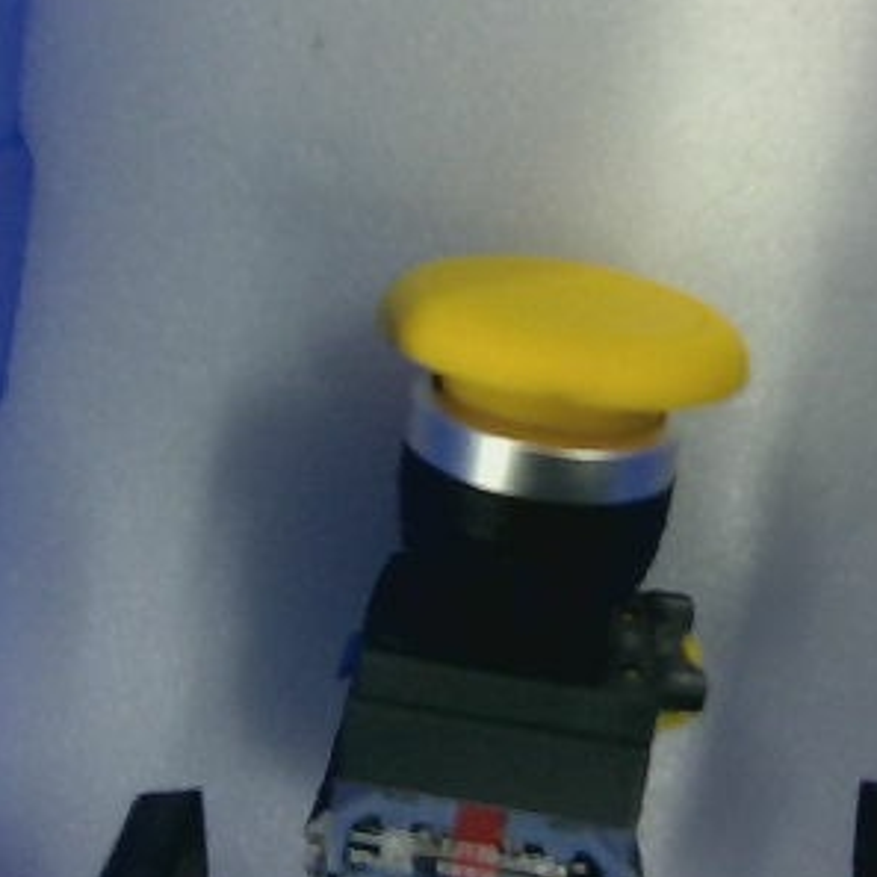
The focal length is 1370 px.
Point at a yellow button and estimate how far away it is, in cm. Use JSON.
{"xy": [580, 352], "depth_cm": 16.4}
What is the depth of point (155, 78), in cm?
19.0
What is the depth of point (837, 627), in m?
0.20
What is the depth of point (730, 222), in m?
0.19
